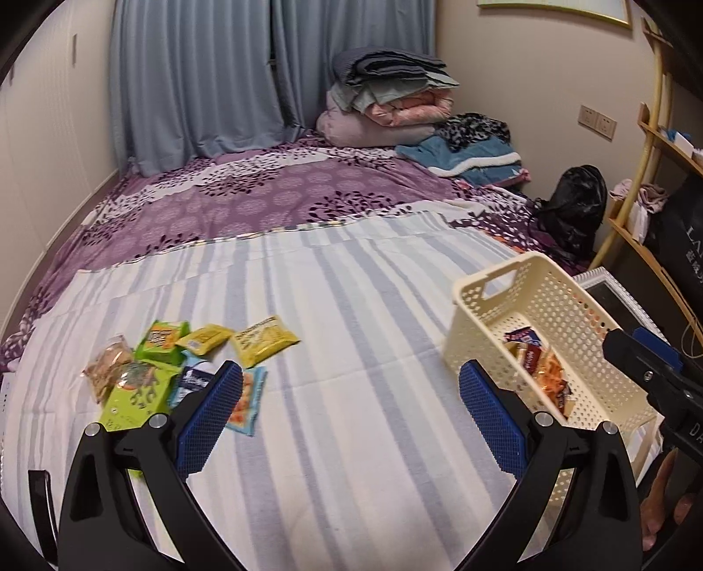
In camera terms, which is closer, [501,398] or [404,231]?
[501,398]

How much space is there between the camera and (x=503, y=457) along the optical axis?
64 mm

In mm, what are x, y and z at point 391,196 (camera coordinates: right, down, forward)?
(141, -304, 851)

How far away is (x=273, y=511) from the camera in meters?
0.181

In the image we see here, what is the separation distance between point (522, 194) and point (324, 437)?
4.215 feet

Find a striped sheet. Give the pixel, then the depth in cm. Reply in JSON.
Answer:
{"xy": [334, 308], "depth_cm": 38.0}

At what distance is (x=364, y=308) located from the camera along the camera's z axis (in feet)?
1.238

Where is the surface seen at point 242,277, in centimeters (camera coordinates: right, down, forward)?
(-18.2, -1.9, 44.0)

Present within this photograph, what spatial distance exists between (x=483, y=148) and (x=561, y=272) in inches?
38.92

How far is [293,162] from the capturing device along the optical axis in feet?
3.489

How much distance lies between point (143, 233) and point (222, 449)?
780 mm

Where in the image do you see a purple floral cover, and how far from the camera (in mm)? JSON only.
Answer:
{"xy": [264, 198], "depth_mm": 815}

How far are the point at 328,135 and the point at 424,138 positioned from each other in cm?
48.0

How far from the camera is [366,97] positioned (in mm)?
1000

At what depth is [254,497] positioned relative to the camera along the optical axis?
189mm

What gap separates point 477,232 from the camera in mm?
593

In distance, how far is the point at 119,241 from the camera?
64.8cm

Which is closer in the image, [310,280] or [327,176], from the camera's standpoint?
[310,280]

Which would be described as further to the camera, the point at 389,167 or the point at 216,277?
the point at 389,167
